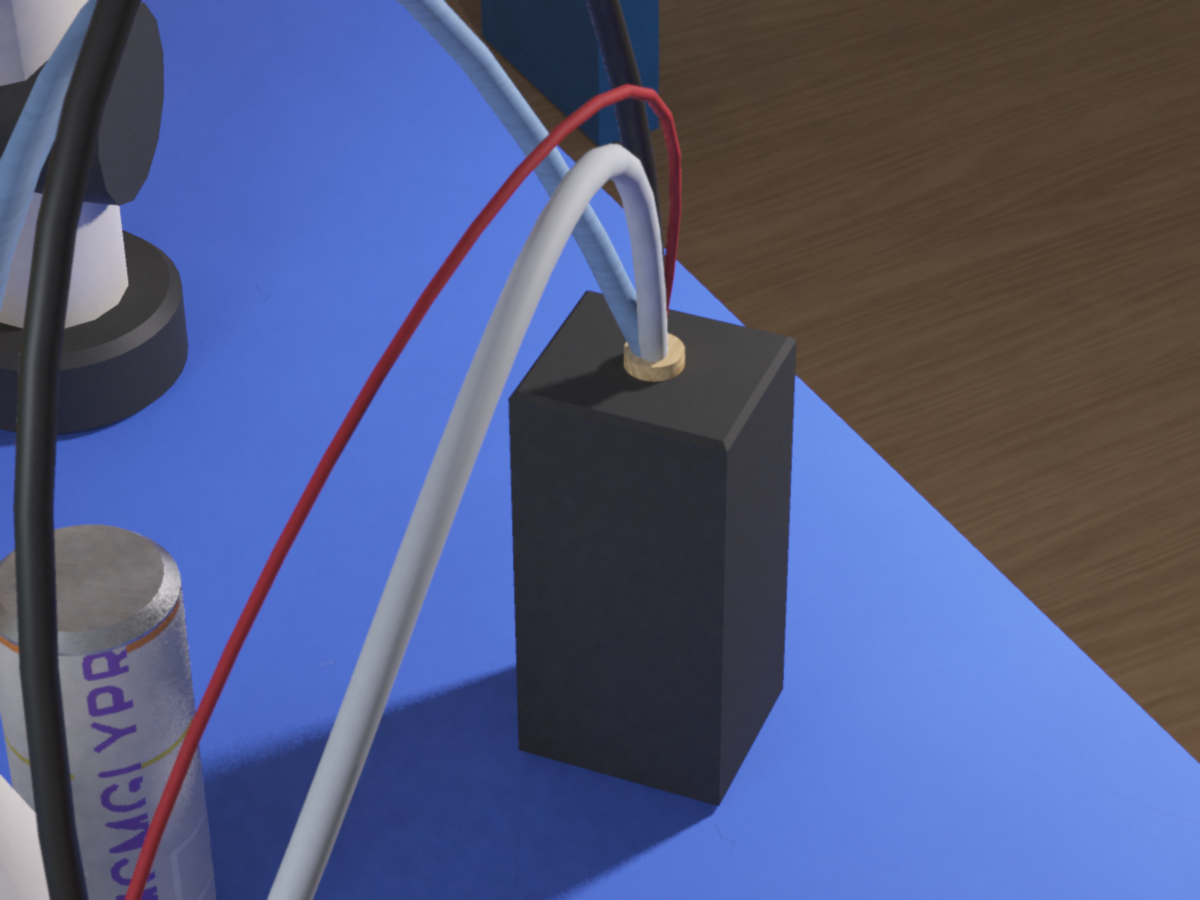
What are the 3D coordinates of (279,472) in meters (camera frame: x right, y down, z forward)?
(-0.111, 0.008, 1.124)

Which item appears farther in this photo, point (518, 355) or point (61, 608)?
point (518, 355)

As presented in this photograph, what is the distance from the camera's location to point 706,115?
2479mm

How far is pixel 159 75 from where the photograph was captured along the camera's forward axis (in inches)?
44.20

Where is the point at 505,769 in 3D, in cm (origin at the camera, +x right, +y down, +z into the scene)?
(-2.9, 9.9, 100.6)

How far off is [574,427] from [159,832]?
0.944 feet

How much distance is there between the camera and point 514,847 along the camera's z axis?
3.211ft

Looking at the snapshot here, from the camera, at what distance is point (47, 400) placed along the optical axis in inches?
25.02

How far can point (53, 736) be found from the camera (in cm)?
65.7

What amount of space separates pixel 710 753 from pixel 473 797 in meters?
0.076

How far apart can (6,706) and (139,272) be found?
1.015 ft

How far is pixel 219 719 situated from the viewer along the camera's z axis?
3.362ft

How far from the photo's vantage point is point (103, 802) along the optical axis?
2.911 ft

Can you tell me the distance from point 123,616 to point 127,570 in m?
0.019

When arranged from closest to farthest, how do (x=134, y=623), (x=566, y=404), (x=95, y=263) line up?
(x=134, y=623)
(x=566, y=404)
(x=95, y=263)

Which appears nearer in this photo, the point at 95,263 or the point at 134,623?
the point at 134,623

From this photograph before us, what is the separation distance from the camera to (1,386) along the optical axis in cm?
112.6

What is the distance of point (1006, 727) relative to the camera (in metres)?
1.019

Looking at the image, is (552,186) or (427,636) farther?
(427,636)

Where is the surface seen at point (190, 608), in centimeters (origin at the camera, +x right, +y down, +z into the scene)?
(-13.5, 5.2, 106.7)

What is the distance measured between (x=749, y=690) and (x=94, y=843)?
0.693ft

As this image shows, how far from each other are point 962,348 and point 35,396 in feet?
5.396

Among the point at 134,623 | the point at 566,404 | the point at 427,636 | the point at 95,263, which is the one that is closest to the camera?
the point at 134,623
